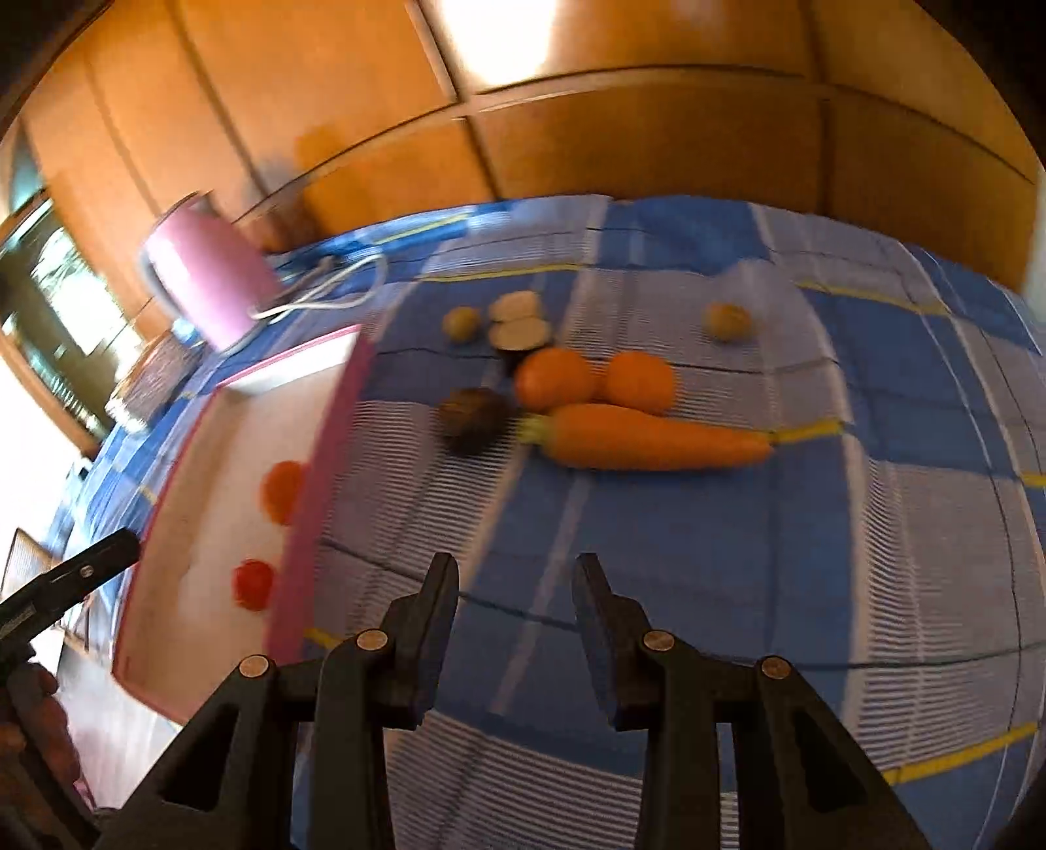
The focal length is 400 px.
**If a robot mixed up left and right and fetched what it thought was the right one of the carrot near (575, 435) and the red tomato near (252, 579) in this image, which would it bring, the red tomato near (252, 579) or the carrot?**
The red tomato

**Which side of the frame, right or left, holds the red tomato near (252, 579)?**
Left

